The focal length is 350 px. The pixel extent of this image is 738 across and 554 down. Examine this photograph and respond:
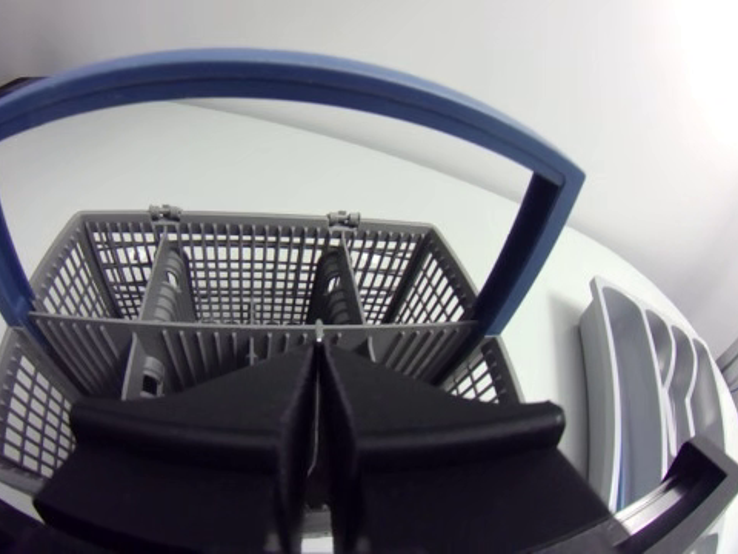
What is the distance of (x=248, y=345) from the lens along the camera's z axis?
0.132m

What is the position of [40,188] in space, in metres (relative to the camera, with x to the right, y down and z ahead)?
(-0.431, -0.114, 0.299)

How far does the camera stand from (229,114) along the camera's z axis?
54.6cm

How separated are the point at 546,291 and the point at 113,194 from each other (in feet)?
1.787

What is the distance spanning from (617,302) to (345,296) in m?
0.355

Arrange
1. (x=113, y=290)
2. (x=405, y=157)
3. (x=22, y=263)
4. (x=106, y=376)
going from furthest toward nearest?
(x=405, y=157) → (x=22, y=263) → (x=113, y=290) → (x=106, y=376)

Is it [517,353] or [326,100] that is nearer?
[326,100]

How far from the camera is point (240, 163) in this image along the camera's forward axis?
0.431 m

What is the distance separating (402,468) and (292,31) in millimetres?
600

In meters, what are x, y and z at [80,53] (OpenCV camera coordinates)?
(-0.678, -0.544, 0.492)

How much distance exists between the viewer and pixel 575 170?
96 millimetres

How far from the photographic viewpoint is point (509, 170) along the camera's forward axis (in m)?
0.545

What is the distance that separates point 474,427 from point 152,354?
133 mm

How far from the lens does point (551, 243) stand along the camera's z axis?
120 mm

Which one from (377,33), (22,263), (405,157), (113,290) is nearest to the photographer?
(113,290)

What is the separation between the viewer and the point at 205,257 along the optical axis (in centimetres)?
17.3

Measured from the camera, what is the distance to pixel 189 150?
0.434m

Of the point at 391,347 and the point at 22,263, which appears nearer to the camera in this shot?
the point at 391,347

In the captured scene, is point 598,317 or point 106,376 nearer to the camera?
point 106,376

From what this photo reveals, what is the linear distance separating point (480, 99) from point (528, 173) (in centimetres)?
15.1

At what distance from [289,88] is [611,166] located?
0.632 metres

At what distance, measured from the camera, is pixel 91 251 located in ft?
0.487

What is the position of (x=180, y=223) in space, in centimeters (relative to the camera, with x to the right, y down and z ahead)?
(-9.5, -2.7, 15.8)
